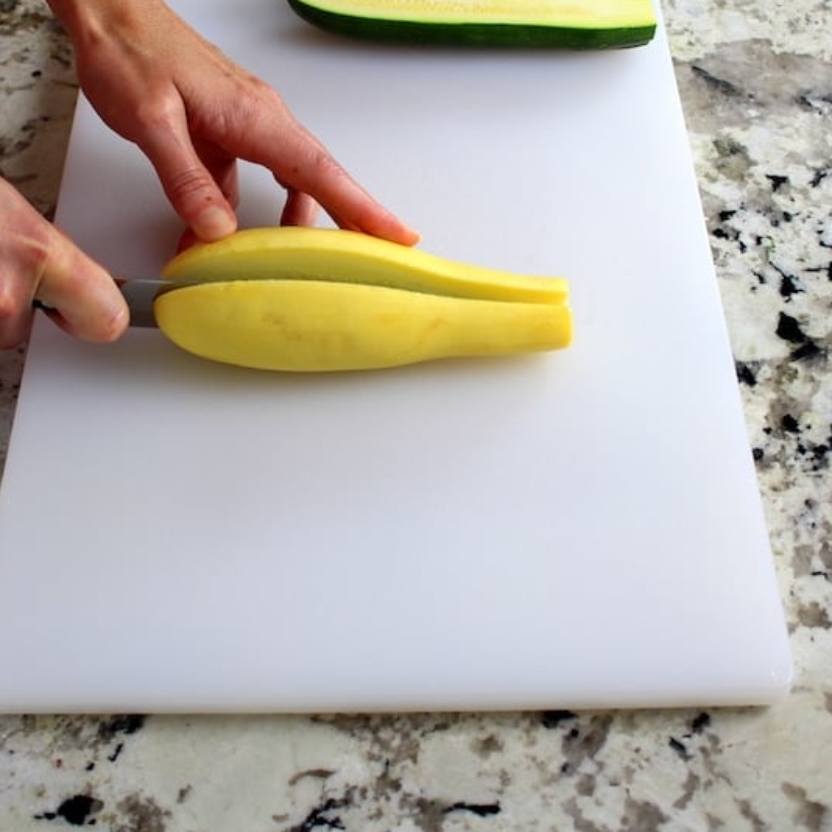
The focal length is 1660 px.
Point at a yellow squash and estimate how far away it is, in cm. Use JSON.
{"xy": [351, 303], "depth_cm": 69.7}
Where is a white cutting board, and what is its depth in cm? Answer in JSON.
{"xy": [416, 457], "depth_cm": 70.4}
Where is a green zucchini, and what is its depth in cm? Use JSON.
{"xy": [466, 5], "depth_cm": 83.0}
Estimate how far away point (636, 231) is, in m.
0.77
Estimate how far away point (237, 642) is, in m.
0.67
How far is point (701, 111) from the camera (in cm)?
84.3
